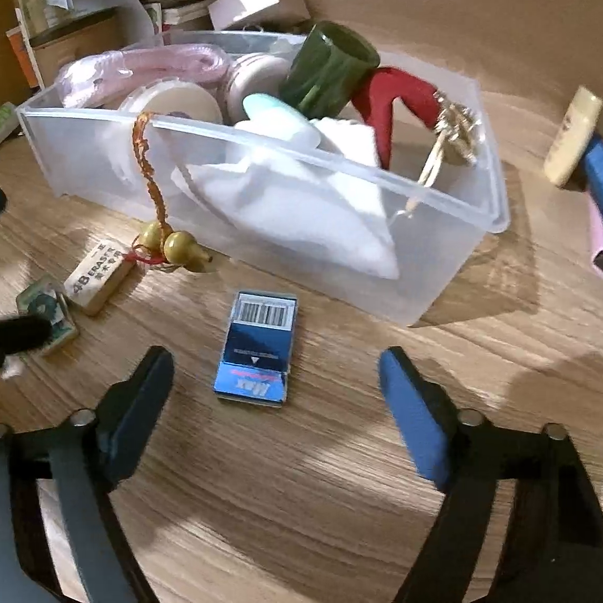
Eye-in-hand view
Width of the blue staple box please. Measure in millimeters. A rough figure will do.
27 mm
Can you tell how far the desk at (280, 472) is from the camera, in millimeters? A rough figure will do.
102 mm
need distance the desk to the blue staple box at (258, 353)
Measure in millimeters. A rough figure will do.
47 mm
